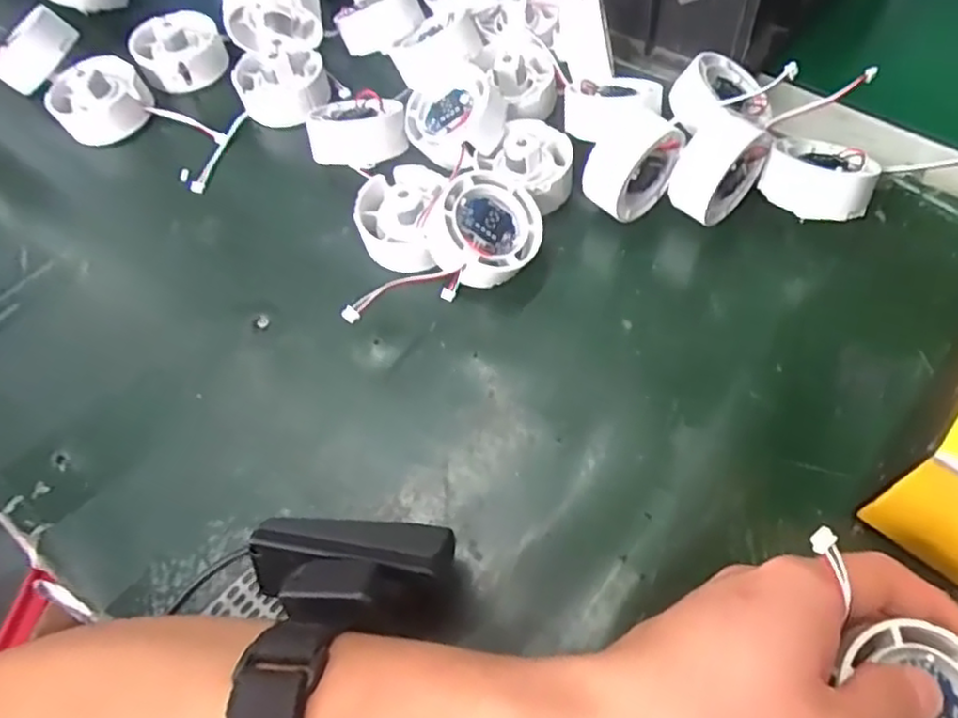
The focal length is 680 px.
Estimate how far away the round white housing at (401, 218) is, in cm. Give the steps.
Edge pixels: (404, 164), (404, 274)
True span ≈ 5.8 cm
Span in the image = 274 - 164 = 110 px
Depth = focal length * true span / span in the image = 680 * 5.8 / 110 = 35.9 cm
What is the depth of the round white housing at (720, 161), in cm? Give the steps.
Edge pixels: (750, 121), (687, 215)
True span ≈ 5.8 cm
Span in the image = sqrt((750 - 687)^2 + (215 - 121)^2) = 113 px
Depth = focal length * true span / span in the image = 680 * 5.8 / 113 = 34.9 cm
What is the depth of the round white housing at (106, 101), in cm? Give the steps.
Edge pixels: (61, 126), (138, 73)
True span ≈ 5.9 cm
Span in the image = sqrt((138 - 61)^2 + (126 - 73)^2) = 93 px
Depth = focal length * true span / span in the image = 680 * 5.9 / 93 = 43.1 cm
